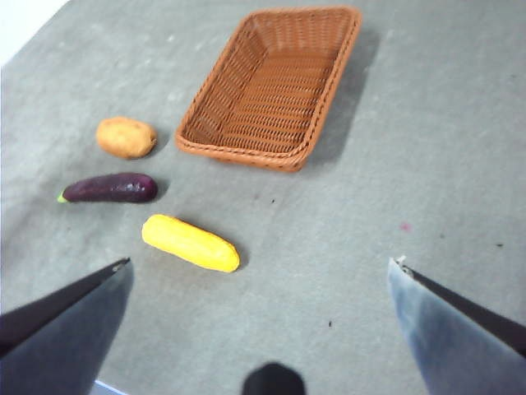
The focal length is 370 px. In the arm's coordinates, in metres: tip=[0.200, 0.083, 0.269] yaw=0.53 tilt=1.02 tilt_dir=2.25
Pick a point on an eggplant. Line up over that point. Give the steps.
Eggplant: at (121, 187)
Going straight down, the gripper lands at: (336, 389)
Gap right in the image ≈ -0.255 m
Gap up in the image ≈ 0.243 m
Image right, in the arm's axes = (cos(yaw), sin(yaw)) = (cos(0.53), sin(0.53)) = (0.863, 0.506)
Image up, in the arm's axes = (-sin(yaw), cos(yaw)) = (-0.506, 0.863)
Move = gap right × image right + gap up × image up = -0.255 × (0.863, 0.506) + 0.243 × (-0.506, 0.863) = (-0.343, 0.081) m
New position = tip + move = (0.200, 0.083) + (-0.343, 0.081) = (-0.143, 0.164) m
Distance to move = √((-0.343)² + 0.081²) = 0.352 m
Already lined up (within 0.02 m)? 0.352 ≥ 0.02, so no
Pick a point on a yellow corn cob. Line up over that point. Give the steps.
Yellow corn cob: at (170, 234)
Going straight down, the gripper lands at: (336, 389)
Gap right in the image ≈ -0.168 m
Gap up in the image ≈ 0.156 m
Image right, in the arm's axes = (cos(yaw), sin(yaw)) = (cos(0.53), sin(0.53)) = (0.863, 0.506)
Image up, in the arm's axes = (-sin(yaw), cos(yaw)) = (-0.506, 0.863)
Move = gap right × image right + gap up × image up = -0.168 × (0.863, 0.506) + 0.156 × (-0.506, 0.863) = (-0.224, 0.050) m
New position = tip + move = (0.200, 0.083) + (-0.224, 0.050) = (-0.024, 0.133) m
Distance to move = √((-0.224)² + 0.050²) = 0.230 m
Already lined up (within 0.02 m)? 0.230 ≥ 0.02, so no
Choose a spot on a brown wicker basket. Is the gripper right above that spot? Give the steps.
Brown wicker basket: at (258, 110)
Going straight down, the gripper lands at: (336, 389)
Gap right in the image ≈ -0.074 m
Gap up in the image ≈ 0.368 m
Image right, in the arm's axes = (cos(yaw), sin(yaw)) = (cos(0.53), sin(0.53)) = (0.863, 0.506)
Image up, in the arm's axes = (-sin(yaw), cos(yaw)) = (-0.506, 0.863)
Move = gap right × image right + gap up × image up = -0.074 × (0.863, 0.506) + 0.368 × (-0.506, 0.863) = (-0.250, 0.280) m
New position = tip + move = (0.200, 0.083) + (-0.250, 0.280) = (-0.050, 0.363) m
Distance to move = √((-0.250)² + 0.280²) = 0.375 m
Lined up (within 0.02 m)? 0.375 ≥ 0.02, so no
